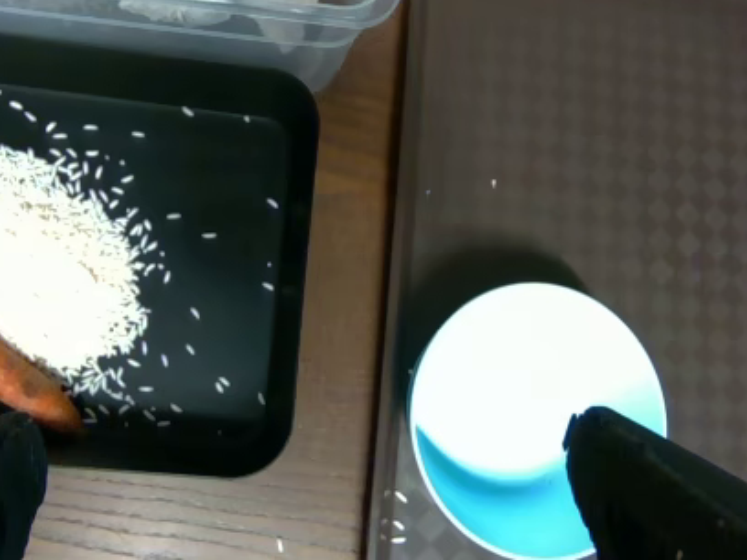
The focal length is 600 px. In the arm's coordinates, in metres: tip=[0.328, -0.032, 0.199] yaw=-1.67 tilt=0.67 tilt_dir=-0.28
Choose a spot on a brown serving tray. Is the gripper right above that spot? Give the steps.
Brown serving tray: at (639, 163)
Going straight down, the gripper lands at: (240, 382)
Gap right in the picture ≈ 0.226 m
Gap up in the picture ≈ 0.124 m
Picture right, in the arm's axes = (cos(yaw), sin(yaw)) = (cos(-1.67), sin(-1.67)) = (-0.099, -0.995)
Picture up, in the arm's axes = (-sin(yaw), cos(yaw)) = (0.995, -0.099)
Move = gap right × picture right + gap up × picture up = 0.226 × (-0.099, -0.995) + 0.124 × (0.995, -0.099) = (0.101, -0.237) m
New position = tip + move = (0.328, -0.032) + (0.101, -0.237) = (0.429, -0.269) m
Length of the move = √(0.101² + (-0.237)²) = 0.258 m
Lined up (within 0.02 m)? 0.258 ≥ 0.02, so no
